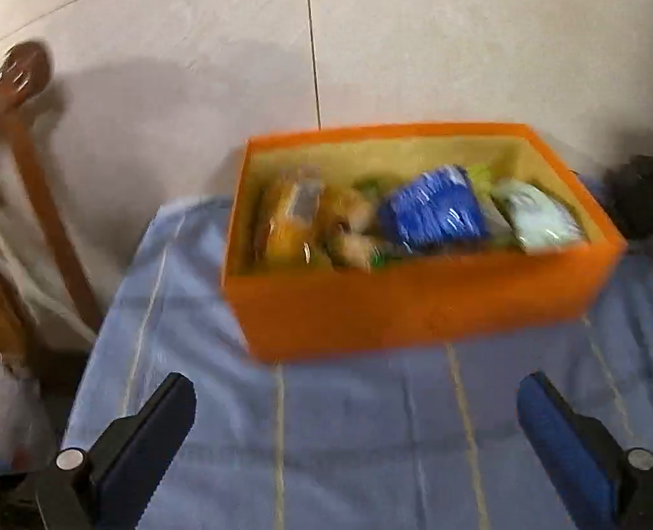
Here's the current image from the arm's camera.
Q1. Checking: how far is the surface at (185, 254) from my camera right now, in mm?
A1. About 450 mm.

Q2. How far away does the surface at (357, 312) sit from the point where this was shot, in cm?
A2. Maybe 30.0 cm.

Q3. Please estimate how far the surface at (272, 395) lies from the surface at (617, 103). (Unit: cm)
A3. I get 52.7 cm.

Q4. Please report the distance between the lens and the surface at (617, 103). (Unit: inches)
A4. Estimated at 14.5 in.

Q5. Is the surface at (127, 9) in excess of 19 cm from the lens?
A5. Yes.

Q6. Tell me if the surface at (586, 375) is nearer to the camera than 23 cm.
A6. No.

